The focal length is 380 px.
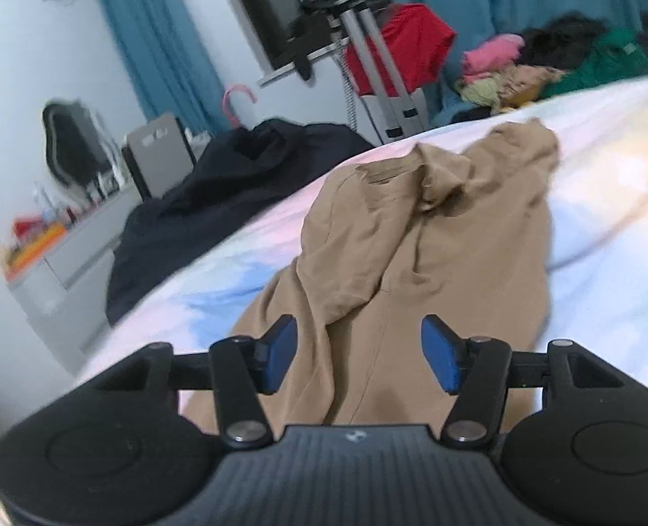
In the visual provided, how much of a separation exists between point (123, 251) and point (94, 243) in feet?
2.42

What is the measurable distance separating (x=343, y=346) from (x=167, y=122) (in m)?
1.40

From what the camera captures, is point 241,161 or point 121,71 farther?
point 121,71

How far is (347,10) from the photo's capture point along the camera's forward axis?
0.87 meters

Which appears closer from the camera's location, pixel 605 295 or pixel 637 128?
pixel 605 295

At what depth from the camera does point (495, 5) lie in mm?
1063

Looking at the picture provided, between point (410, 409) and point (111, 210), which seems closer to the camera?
point (410, 409)

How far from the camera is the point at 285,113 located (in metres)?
1.74

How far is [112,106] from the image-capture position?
1.64 m

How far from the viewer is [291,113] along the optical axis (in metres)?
1.73

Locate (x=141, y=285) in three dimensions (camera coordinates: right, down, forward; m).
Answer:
(-0.289, 0.039, 0.543)

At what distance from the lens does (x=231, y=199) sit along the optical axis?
0.56 meters

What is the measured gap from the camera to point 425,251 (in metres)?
0.29

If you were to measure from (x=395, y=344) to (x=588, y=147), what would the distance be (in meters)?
0.29

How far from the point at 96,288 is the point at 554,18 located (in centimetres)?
194.1

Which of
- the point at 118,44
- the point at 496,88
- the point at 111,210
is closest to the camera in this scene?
the point at 496,88

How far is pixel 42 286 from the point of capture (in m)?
0.93

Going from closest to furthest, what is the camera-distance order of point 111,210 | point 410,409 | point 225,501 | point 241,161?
point 225,501, point 410,409, point 241,161, point 111,210

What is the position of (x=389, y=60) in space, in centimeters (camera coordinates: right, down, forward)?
(20.2, -64.6, 105.9)

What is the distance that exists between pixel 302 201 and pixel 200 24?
163.7 cm

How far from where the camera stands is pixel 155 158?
1279 mm

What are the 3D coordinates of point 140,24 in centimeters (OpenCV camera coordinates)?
(-100.5, -121.9, 149.9)

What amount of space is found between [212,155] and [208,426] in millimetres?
408
